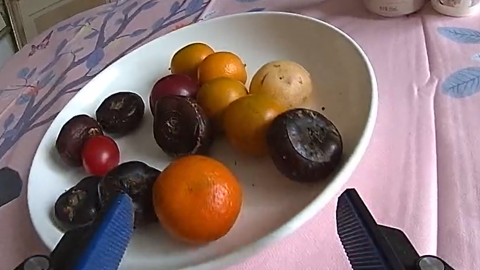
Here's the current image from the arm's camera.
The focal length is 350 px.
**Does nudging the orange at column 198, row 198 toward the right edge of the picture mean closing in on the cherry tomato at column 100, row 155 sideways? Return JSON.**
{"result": "no"}

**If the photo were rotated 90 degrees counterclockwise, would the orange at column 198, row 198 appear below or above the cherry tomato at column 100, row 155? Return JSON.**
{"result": "above"}

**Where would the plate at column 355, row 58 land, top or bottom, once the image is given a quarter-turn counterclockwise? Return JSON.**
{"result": "top"}

